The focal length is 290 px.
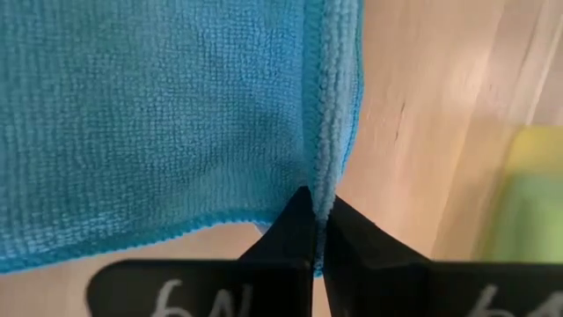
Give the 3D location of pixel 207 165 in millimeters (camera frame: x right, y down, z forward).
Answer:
(-29, 2, 111)

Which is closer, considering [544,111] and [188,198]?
[188,198]

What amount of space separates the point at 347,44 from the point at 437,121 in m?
0.134

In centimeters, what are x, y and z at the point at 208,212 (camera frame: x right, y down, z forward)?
(-2.9, 2.1, 11.3)

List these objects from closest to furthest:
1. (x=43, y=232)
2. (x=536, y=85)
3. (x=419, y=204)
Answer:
(x=43, y=232) → (x=419, y=204) → (x=536, y=85)

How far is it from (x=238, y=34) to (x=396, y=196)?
0.149 m

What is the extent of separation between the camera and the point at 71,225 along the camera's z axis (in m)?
0.095

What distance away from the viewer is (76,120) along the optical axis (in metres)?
0.089

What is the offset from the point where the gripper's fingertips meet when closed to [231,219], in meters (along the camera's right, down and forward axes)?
(-0.031, 0.006, 0.007)

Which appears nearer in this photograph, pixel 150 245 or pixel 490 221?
pixel 150 245

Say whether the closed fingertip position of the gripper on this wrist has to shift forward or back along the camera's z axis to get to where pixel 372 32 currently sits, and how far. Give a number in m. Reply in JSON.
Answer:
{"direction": "forward", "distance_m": 0.045}

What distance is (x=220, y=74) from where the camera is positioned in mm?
104

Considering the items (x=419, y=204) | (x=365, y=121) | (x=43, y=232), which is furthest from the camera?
(x=419, y=204)

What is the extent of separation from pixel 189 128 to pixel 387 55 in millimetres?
121

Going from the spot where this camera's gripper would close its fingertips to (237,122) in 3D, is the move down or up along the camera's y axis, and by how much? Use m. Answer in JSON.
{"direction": "up", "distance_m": 0.033}

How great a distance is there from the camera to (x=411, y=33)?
16.8 centimetres

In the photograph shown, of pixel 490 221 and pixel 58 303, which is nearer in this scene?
pixel 58 303

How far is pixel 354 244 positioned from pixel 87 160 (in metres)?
0.087

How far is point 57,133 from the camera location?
88 mm

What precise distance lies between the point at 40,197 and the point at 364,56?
0.153 m

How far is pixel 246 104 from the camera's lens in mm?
110

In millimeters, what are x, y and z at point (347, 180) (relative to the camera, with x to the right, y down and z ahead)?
(39, 13, 169)

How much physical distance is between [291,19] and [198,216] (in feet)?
0.270

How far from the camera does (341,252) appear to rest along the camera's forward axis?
0.204ft

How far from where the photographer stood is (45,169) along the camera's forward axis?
89mm

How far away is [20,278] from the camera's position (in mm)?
101

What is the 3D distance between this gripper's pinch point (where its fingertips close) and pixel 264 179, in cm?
2.2
